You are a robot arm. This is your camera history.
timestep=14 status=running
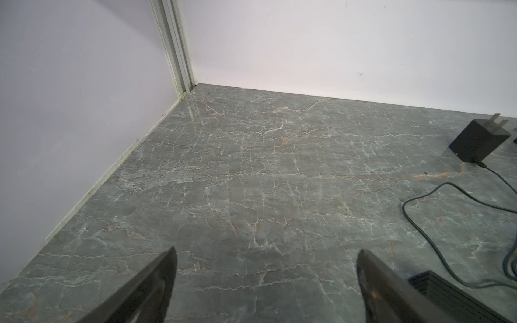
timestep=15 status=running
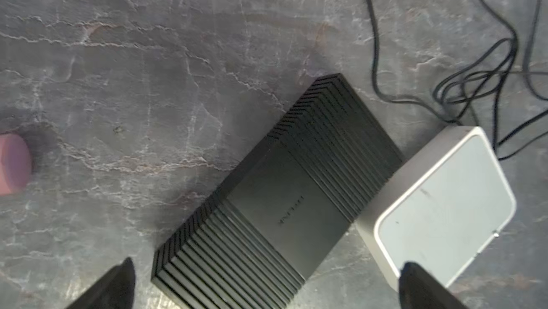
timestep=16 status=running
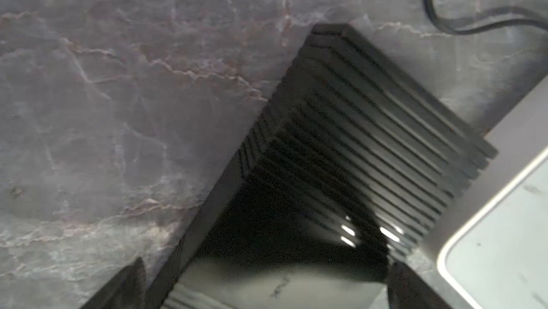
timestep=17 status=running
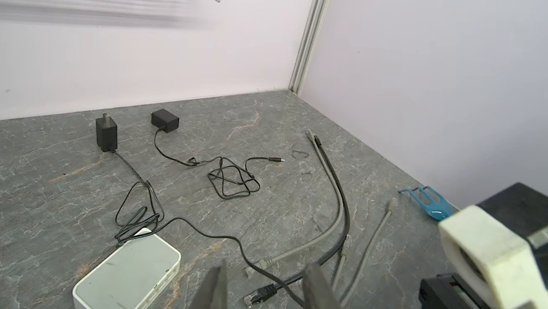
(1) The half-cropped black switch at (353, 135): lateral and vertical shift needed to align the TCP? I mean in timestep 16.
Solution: Right by 3.0 centimeters, up by 4.6 centimeters.
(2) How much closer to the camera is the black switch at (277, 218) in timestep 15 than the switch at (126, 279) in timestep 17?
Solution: 17.1 centimeters.
